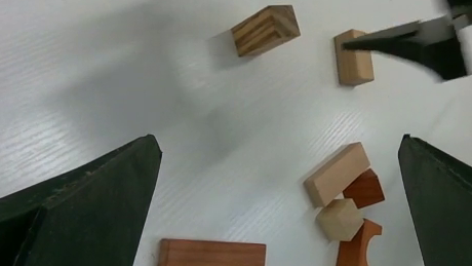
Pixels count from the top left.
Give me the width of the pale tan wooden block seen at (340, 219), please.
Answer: 4.0 cm
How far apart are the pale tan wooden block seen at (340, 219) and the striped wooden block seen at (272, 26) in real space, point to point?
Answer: 19.4 cm
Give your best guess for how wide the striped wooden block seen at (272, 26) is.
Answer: 3.3 cm
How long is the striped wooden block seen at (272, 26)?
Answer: 6.3 cm
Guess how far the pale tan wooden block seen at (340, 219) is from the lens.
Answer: 38.8 cm
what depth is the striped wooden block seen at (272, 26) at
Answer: 34.4 cm
